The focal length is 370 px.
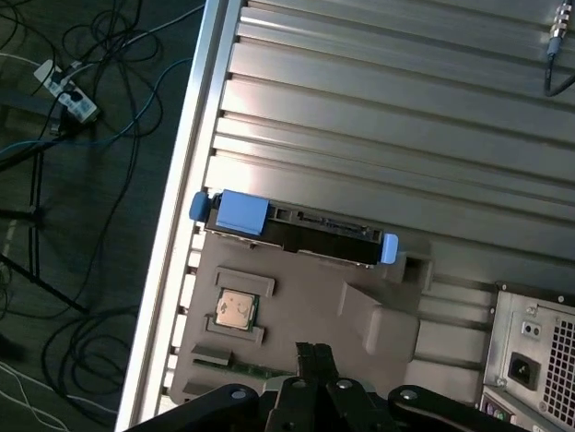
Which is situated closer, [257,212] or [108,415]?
[257,212]

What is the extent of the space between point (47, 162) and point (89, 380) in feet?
2.37

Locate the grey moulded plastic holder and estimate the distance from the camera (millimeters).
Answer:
(307, 299), 351 millimeters

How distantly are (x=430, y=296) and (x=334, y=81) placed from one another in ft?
0.78

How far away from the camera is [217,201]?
0.22 meters

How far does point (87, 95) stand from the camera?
3.920 ft

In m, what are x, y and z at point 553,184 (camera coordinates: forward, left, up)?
(0.372, -0.275, 0.033)

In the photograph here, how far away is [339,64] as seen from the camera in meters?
0.37

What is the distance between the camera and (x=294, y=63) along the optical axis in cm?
37.4

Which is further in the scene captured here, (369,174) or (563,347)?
(369,174)

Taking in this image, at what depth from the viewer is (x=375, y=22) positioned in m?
0.38

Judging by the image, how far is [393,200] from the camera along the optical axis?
36.6 centimetres

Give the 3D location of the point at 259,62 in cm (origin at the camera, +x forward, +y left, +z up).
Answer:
(37.3, 2.9, 15.7)

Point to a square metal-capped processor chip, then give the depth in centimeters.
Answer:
[235, 310], 34.1 centimeters

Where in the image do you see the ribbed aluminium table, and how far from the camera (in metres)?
(408, 114), 0.372 metres

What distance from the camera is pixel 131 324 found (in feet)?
3.82

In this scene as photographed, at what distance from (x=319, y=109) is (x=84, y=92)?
1120 millimetres

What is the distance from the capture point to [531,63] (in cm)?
37.9

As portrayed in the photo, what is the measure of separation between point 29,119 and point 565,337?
4.721 feet
